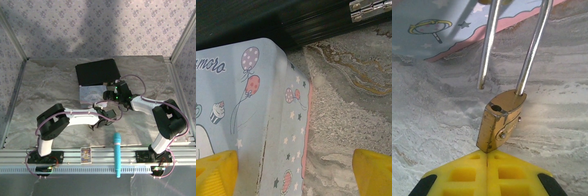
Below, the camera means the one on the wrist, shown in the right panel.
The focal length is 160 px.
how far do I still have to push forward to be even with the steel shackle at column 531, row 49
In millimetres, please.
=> 6 millimetres
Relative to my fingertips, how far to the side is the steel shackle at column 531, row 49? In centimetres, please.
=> right 2.0 centimetres
